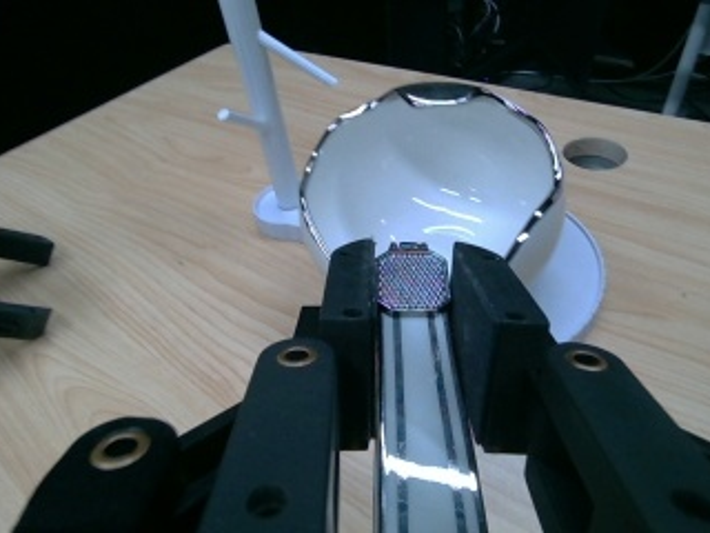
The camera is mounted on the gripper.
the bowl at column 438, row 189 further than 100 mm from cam yes
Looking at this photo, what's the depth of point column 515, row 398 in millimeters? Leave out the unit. 80
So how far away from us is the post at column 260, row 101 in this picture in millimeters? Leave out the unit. 311
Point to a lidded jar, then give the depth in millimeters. not in this picture
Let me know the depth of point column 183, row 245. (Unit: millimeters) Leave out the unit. 379
